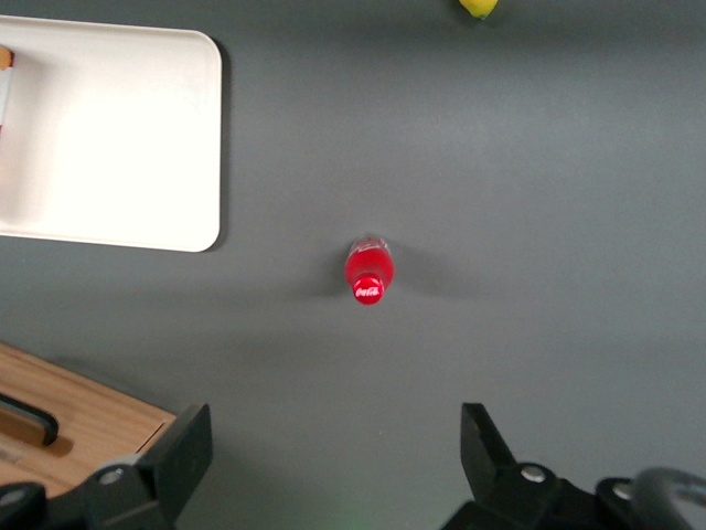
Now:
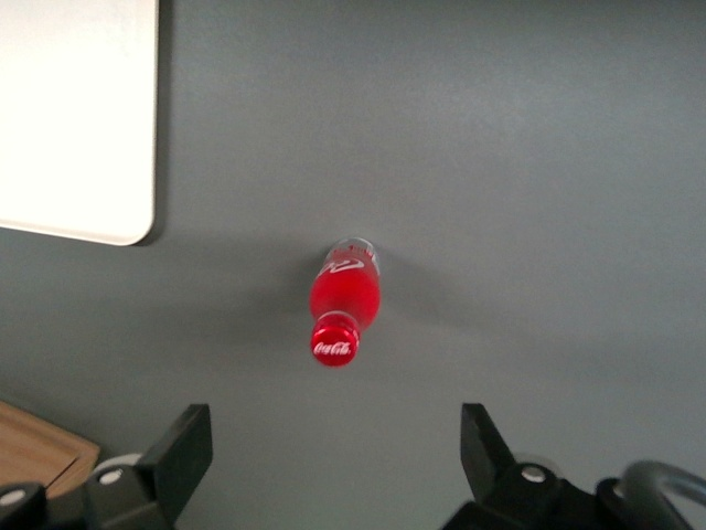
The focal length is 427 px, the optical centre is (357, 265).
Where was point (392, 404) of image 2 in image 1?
[407, 362]
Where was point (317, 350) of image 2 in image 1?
[357, 293]
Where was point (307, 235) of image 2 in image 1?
[334, 234]
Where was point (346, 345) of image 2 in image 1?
[376, 288]
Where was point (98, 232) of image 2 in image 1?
[178, 243]
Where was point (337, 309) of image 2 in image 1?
[366, 270]
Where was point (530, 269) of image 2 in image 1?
[503, 248]
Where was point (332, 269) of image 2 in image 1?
[359, 250]
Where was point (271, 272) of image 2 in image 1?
[309, 264]
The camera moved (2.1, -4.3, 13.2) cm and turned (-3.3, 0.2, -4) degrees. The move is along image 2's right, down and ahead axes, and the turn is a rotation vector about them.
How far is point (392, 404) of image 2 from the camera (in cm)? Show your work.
Match in image 1: (407, 362)
Lens distortion: small
Corrected for the turn = (407, 362) rotated by (3.3, -0.2, 4) degrees = (399, 340)
Parallax in y = 340 − 404 = -64 px
Pixels from centre = 340 − 265 = 75 px
Depth = (focal length × move down − pixels from centre × move ahead) ÷ parallax = (427 × (-4.3) − 75 × 13.2) ÷ (-64) = (-1836.1 − 990) ÷ (-64) = -2826.1 ÷ (-64) = 44.2 cm
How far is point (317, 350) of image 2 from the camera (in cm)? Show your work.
Match in image 1: (357, 293)
Lens distortion: small
Corrected for the turn = (357, 293) rotated by (3.3, -0.2, 4) degrees = (354, 268)
Parallax in y = 268 − 350 = -82 px
Pixels from centre = 268 − 265 = 3 px
Depth = (focal length × move down − pixels from centre × move ahead) ÷ parallax = (427 × (-4.3) − 3 × 13.2) ÷ (-82) = (-1836.1 − 39.6) ÷ (-82) = -1875.7 ÷ (-82) = 22.9 cm
